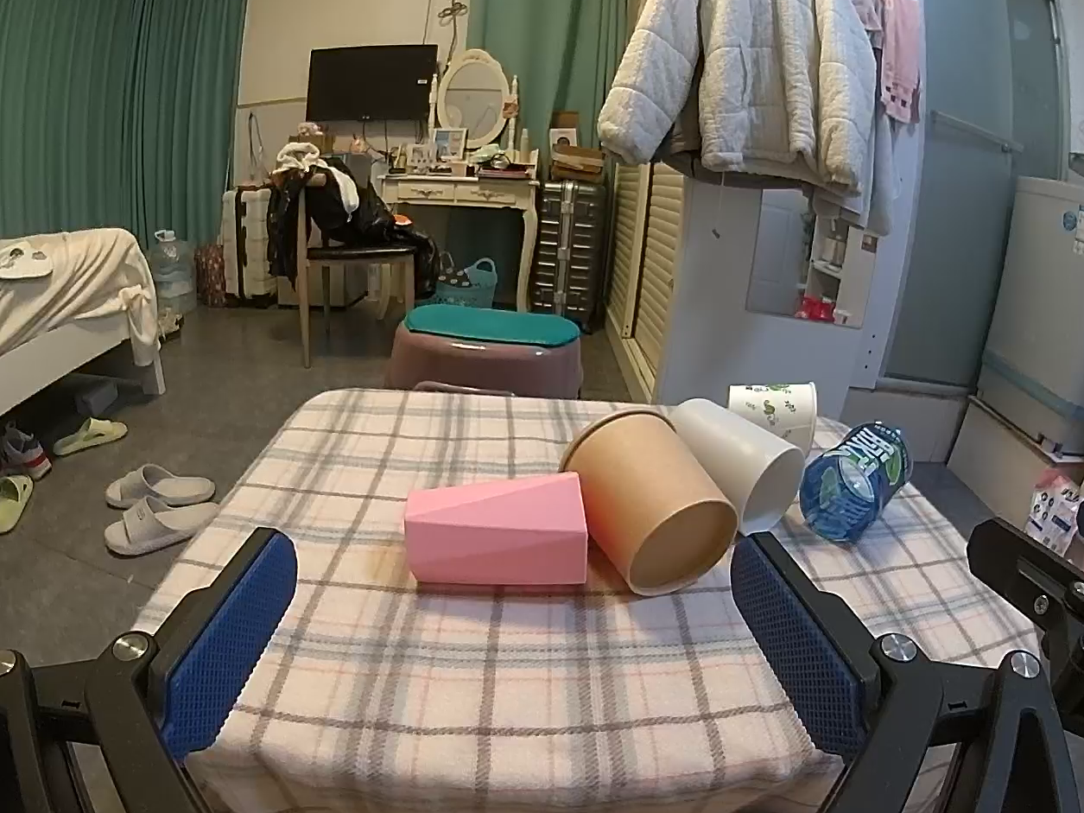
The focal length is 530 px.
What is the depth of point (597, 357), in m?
2.246
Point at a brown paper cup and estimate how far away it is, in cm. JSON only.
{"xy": [659, 518], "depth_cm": 26.0}
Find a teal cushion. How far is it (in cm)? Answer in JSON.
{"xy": [443, 320], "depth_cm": 95.1}
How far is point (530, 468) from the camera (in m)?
0.419
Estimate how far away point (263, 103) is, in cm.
258.0
